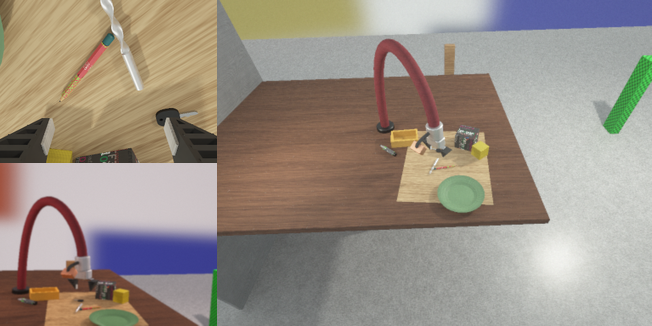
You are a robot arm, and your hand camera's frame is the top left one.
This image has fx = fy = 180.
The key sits 5 inches from the gripper's fingertips.
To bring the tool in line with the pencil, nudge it left.
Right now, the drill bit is 3 inches from the gripper tips.
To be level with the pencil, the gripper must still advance 3 inches.
